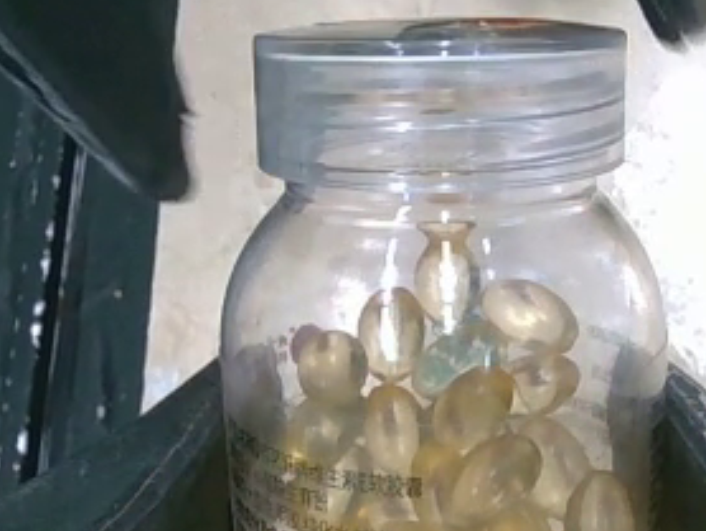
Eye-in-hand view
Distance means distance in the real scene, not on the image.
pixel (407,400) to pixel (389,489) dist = 9 mm
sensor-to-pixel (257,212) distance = 382 mm
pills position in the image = (466,389)
